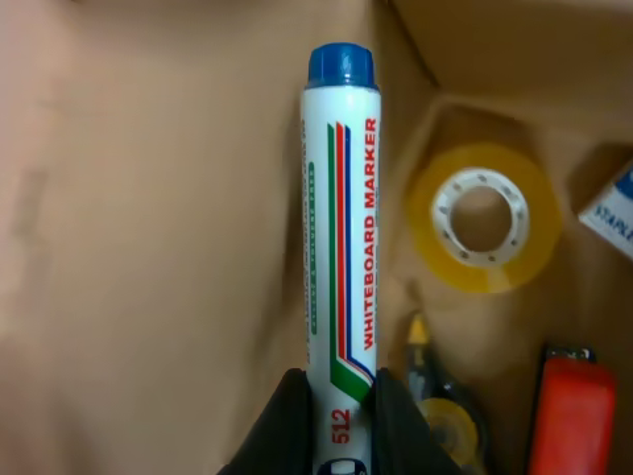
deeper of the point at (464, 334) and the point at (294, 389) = point at (464, 334)
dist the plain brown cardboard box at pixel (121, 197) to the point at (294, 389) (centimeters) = 9.4
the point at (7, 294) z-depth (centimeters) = 18.4
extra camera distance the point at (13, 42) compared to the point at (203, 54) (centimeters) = 3.5
